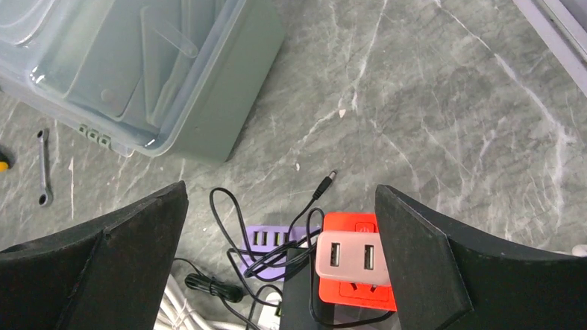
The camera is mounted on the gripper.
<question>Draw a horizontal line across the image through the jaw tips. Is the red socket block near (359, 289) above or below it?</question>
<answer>Below</answer>
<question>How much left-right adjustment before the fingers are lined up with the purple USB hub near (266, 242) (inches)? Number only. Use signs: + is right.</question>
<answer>-0.8</answer>
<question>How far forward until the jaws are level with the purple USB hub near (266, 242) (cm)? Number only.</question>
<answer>4.8</answer>
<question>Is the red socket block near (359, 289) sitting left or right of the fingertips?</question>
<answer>right</answer>
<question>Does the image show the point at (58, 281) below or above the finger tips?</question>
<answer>Below</answer>
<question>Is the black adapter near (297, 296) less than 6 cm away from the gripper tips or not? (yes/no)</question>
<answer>No</answer>
